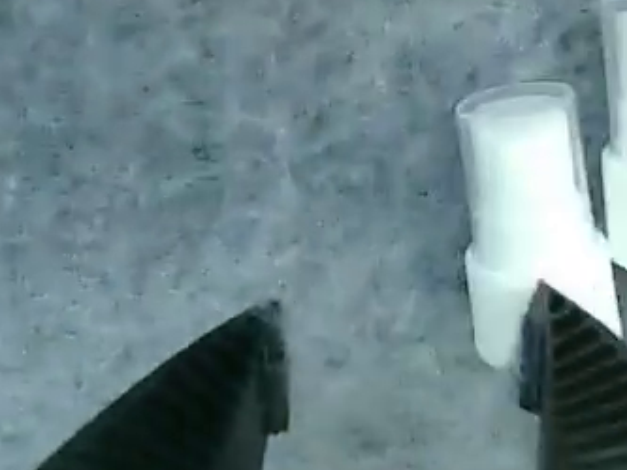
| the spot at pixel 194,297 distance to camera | 0.15 meters |
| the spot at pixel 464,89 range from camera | 0.13 meters |
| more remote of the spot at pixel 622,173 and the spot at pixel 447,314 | the spot at pixel 447,314 |
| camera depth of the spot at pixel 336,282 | 0.15 meters |
